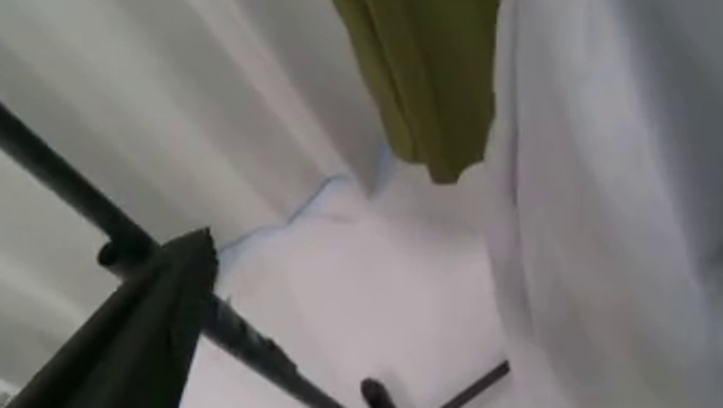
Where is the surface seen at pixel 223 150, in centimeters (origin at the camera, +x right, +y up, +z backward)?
(-25.6, 9.9, -136.4)

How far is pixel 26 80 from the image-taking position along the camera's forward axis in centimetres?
114.0

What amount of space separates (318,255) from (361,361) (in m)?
0.27

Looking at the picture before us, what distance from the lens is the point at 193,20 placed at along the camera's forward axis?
1178 mm

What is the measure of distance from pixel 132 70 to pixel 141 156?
0.613 ft

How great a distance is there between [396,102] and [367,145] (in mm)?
690

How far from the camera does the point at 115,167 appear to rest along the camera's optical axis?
1.30 metres

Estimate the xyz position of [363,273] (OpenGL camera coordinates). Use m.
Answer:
(0.007, -0.138, -1.381)

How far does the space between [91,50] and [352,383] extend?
2.294 ft

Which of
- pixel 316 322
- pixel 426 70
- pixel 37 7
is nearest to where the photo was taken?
pixel 426 70

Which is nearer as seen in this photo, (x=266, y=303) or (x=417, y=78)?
(x=417, y=78)

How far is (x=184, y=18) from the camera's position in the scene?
3.831 ft

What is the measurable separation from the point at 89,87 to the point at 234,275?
486 mm

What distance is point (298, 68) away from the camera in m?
1.24

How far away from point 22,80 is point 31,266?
387 mm

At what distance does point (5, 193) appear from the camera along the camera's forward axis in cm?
122.4

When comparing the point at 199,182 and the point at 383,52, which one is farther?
the point at 199,182

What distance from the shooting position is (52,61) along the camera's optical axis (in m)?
1.15

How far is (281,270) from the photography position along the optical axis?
4.798 ft

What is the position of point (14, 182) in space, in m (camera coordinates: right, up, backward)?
(-0.572, 0.033, -1.217)

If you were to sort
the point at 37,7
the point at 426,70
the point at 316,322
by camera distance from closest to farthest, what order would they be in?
the point at 426,70 → the point at 37,7 → the point at 316,322

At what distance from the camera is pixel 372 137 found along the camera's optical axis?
1439 mm

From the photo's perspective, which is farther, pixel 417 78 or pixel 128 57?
pixel 128 57
